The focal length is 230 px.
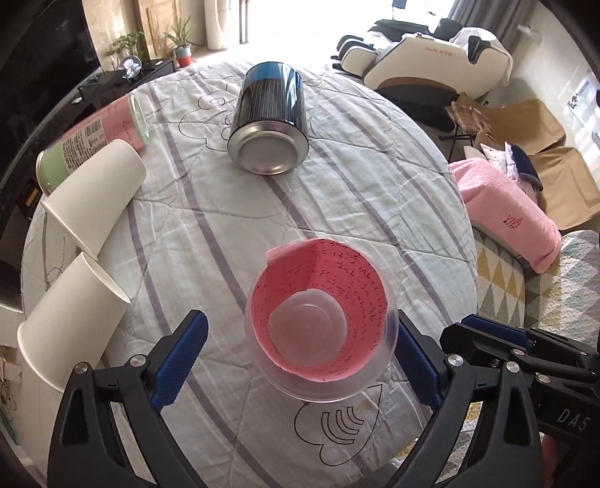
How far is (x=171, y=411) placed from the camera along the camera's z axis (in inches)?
4.38

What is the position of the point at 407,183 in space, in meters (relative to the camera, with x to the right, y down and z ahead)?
(0.113, -0.063, 0.205)

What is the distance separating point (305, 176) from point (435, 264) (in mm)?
138

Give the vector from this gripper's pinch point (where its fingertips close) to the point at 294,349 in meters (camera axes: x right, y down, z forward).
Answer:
(0.000, 0.032, 0.010)

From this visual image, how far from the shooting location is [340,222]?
180 mm

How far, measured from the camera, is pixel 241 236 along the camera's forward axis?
0.550 ft

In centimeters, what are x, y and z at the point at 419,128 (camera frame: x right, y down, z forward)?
(17.0, -16.1, 25.2)

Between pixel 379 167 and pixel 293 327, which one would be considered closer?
pixel 293 327

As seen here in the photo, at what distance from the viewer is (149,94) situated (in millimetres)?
231

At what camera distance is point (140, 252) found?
0.504ft

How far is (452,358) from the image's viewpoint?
6.4cm

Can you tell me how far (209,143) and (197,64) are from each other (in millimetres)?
2227

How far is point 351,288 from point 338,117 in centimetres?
20.6

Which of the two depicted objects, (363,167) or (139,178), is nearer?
(139,178)

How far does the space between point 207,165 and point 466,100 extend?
5.965ft

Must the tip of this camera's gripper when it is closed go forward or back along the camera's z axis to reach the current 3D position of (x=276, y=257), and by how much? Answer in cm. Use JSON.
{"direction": "back", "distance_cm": 3.4}

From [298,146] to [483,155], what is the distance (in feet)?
3.991

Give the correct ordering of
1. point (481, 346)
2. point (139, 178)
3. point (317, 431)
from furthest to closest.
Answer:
point (139, 178), point (317, 431), point (481, 346)

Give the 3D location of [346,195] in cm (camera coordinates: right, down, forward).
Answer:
(4.5, -4.4, 19.1)

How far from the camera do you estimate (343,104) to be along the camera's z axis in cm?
24.3

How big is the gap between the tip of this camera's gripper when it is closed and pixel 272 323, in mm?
25

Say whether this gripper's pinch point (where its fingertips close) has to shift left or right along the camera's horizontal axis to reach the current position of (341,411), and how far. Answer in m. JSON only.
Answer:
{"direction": "right", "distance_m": 0.032}

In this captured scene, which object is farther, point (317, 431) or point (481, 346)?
point (317, 431)

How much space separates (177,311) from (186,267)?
3.2 cm

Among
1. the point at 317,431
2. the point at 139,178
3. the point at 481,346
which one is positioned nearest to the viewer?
the point at 481,346

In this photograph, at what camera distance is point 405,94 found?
1205 mm

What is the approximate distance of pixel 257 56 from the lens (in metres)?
1.594
